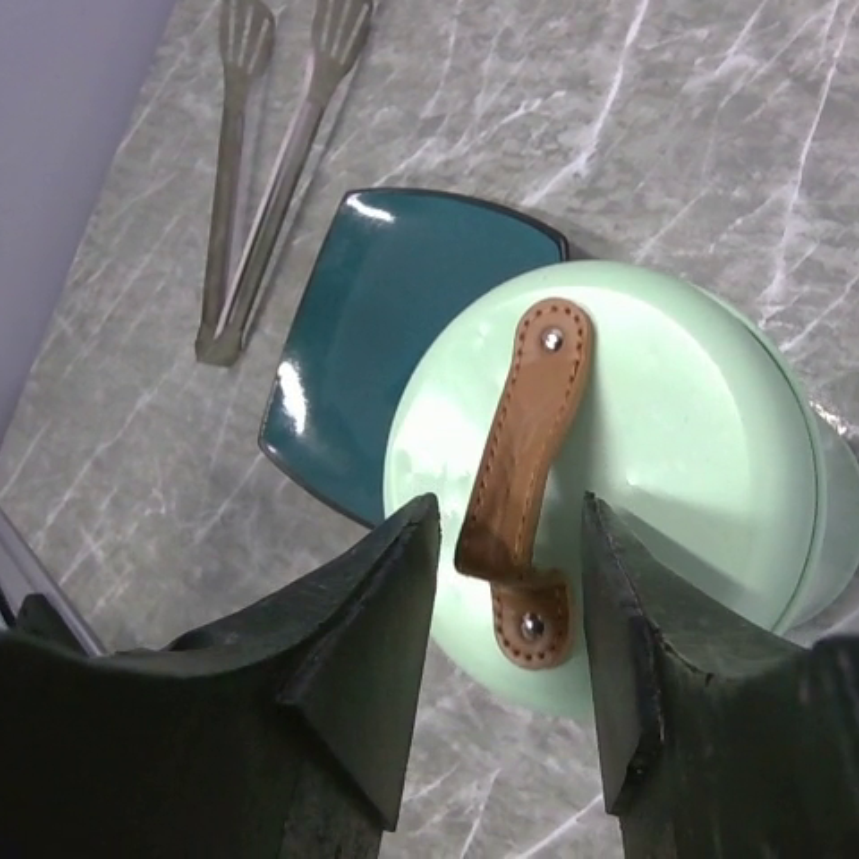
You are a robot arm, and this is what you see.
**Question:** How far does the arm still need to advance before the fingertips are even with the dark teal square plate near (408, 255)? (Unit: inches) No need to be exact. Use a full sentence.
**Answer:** The axial distance from the jaws to the dark teal square plate near (408, 255) is 10 inches.

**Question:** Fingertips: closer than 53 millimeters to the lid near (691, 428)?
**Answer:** Yes

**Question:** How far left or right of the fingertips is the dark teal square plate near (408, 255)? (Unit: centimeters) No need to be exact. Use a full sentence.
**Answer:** To line the gripper up with the dark teal square plate near (408, 255), it needs to move 7 centimeters left.

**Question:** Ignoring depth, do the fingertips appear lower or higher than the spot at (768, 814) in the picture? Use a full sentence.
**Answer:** In the picture, the fingertips appear higher than the spot at (768, 814).

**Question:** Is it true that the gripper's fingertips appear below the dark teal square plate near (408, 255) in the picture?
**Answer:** Yes.

